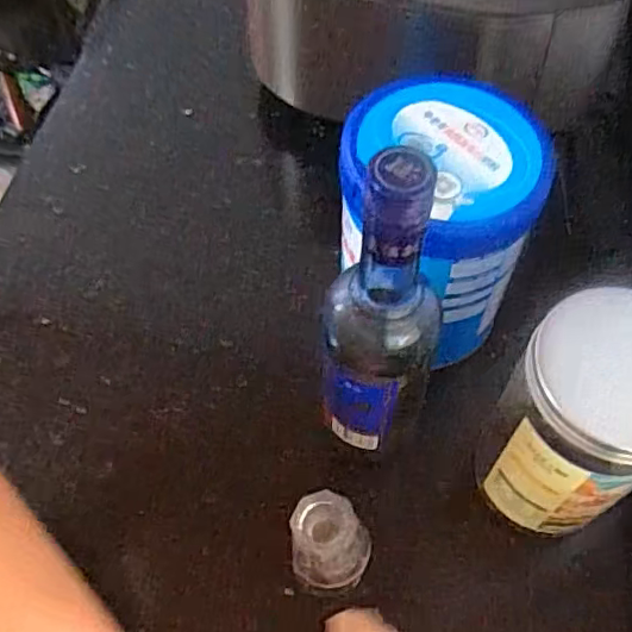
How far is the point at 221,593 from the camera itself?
60.4cm

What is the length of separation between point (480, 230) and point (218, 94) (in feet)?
1.23

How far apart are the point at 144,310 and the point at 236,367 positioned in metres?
0.09

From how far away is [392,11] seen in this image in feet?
1.77

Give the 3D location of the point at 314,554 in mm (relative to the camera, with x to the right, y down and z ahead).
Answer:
(0, 137, 389)

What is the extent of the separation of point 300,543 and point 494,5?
415mm

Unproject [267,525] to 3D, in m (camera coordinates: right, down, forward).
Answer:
(-0.041, 0.185, 0.602)

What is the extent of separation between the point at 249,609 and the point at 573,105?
1.769ft

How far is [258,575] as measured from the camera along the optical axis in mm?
608

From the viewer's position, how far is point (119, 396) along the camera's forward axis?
555 millimetres

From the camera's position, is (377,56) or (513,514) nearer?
(513,514)

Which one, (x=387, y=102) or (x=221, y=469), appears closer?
(x=387, y=102)

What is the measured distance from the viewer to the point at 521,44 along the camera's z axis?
0.55 metres

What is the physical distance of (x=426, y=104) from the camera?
434 millimetres

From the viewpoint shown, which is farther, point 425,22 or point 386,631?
point 425,22

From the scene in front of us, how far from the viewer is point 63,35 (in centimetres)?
148.1

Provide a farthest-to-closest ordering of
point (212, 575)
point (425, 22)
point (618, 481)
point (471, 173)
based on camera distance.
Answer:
1. point (212, 575)
2. point (425, 22)
3. point (471, 173)
4. point (618, 481)

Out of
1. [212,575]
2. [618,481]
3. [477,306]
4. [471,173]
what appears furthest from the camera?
[212,575]

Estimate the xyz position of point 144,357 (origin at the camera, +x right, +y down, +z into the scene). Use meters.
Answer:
(-0.132, 0.033, 0.552)

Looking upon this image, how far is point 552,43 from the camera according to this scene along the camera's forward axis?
0.56 meters

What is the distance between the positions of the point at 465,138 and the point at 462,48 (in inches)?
6.70

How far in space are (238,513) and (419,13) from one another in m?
0.43

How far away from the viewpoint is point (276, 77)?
0.65m
